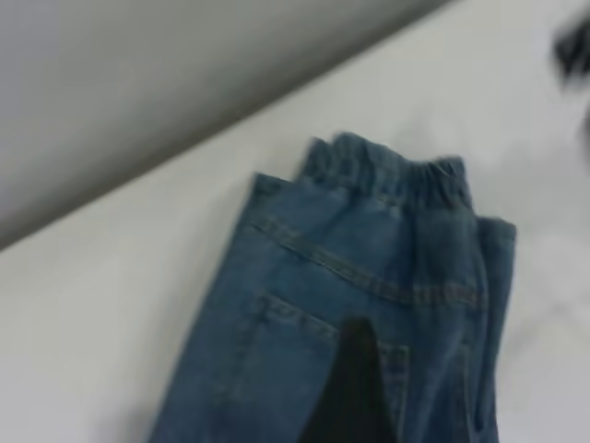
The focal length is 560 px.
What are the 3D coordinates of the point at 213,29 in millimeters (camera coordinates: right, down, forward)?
(-70, -158, 452)

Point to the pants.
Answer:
(304,305)

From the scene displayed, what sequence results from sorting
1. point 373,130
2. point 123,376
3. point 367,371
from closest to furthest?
1. point 367,371
2. point 123,376
3. point 373,130

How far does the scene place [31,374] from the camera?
0.353 m

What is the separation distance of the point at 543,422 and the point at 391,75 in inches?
12.85

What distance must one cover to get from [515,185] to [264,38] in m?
0.258

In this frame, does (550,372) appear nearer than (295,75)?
Yes

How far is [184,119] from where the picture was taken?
52.1 centimetres

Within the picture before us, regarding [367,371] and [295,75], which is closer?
[367,371]

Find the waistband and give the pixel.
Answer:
(387, 176)

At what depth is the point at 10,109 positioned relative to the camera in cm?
38.4

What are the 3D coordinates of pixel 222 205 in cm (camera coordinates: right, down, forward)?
(-6.1, -1.8, 43.8)

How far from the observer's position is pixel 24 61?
1.181 feet

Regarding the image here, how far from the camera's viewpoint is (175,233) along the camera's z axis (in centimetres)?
41.8

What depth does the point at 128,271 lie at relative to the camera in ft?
1.305

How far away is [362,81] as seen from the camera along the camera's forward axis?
0.530m

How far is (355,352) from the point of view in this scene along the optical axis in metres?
0.108

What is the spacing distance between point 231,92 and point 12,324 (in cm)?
28.2

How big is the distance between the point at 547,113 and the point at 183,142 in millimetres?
353
